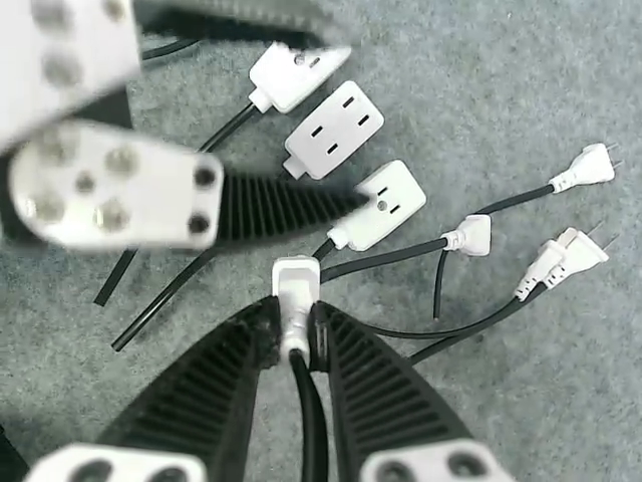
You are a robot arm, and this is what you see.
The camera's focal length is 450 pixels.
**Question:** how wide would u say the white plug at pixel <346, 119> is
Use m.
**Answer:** 0.029m

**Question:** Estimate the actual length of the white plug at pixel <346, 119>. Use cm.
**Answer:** 5.5cm

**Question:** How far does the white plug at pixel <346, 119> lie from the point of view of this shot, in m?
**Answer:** 0.234m

